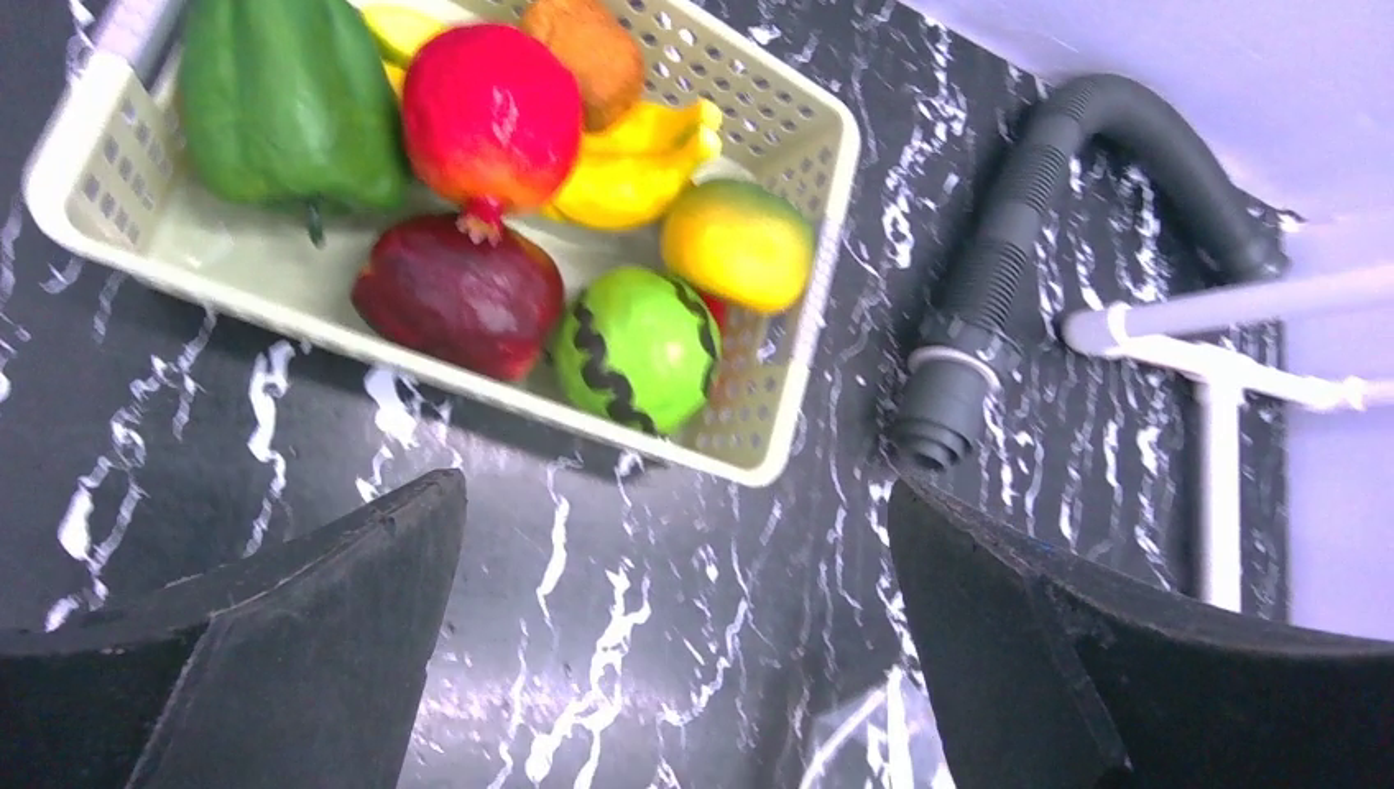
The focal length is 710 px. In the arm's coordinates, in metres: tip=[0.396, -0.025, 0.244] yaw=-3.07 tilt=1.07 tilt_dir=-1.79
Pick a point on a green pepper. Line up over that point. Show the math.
Green pepper: at (288, 99)
Spot straight below the gripper: (463, 485)
Offset right in the picture: about -0.082 m
Offset up in the picture: about 0.136 m
Picture right, in the arm's axes = (cos(yaw), sin(yaw)) = (cos(-3.07), sin(-3.07)) = (-0.997, -0.072)
Picture up, in the arm's axes = (-sin(yaw), cos(yaw)) = (0.072, -0.997)
Move = offset right * picture right + offset up * picture up = -0.082 * (-0.997, -0.072) + 0.136 * (0.072, -0.997) = (0.092, -0.130) m
Target = tip + move = (0.396, -0.025) + (0.092, -0.130) = (0.488, -0.155) m
Distance to move = sqrt(0.092^2 + (-0.130)^2) = 0.159 m
Already lined up (within 0.02 m)? 0.159 >= 0.02, so no
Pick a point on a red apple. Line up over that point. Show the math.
Red apple: at (462, 296)
Spot straight below the gripper: (463, 485)
Offset right in the picture: about -0.017 m
Offset up in the picture: about 0.076 m
Picture right, in the arm's axes = (cos(yaw), sin(yaw)) = (cos(-3.07), sin(-3.07)) = (-0.997, -0.072)
Picture up, in the arm's axes = (-sin(yaw), cos(yaw)) = (0.072, -0.997)
Move = offset right * picture right + offset up * picture up = -0.017 * (-0.997, -0.072) + 0.076 * (0.072, -0.997) = (0.022, -0.075) m
Target = tip + move = (0.396, -0.025) + (0.022, -0.075) = (0.418, -0.100) m
Distance to move = sqrt(0.022^2 + (-0.075)^2) = 0.078 m
Already lined up (within 0.02 m)? 0.078 >= 0.02, so no
